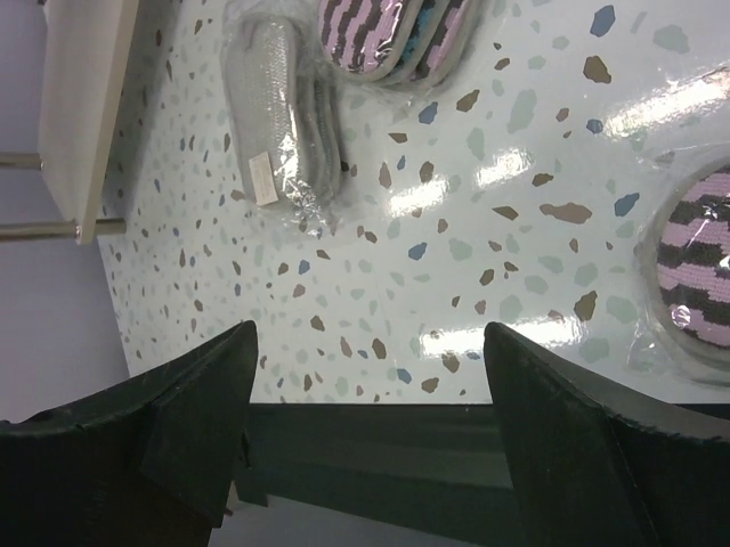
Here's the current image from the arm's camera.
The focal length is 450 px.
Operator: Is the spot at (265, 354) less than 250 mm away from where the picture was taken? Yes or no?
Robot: no
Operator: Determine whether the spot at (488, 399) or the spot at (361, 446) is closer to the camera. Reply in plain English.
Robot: The spot at (488, 399) is nearer the lens.
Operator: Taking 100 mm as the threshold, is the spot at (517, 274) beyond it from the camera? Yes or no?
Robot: yes
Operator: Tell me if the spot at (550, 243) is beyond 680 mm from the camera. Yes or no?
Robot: no
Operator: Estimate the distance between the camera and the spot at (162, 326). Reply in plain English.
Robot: About 656 mm.
